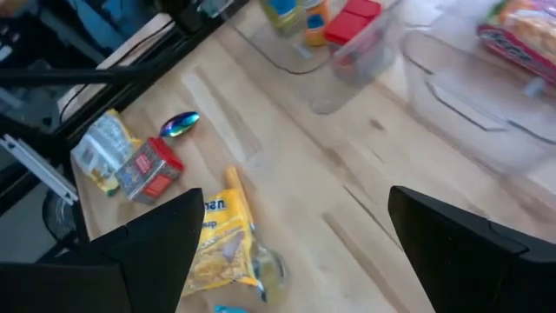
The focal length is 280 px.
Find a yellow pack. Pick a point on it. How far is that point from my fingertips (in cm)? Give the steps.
Where the fingertips would meet: at (304, 203), depth ≈ 10.9 cm
Yellow pack: at (222, 262), depth ≈ 31.9 cm
Ahead = object depth − fingertip depth = 31.9 − 10.9 = 21.0 cm
Right of the fingertips ≈ -7.1 cm
Down from the fingertips ≈ 10.2 cm
Distance = √(ahead² + right² + down²) = √(21.0² + (-7.1)² + 10.2²) = 24.4 cm
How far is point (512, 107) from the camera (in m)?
0.310
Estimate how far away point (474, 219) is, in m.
0.080
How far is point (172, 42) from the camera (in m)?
0.558
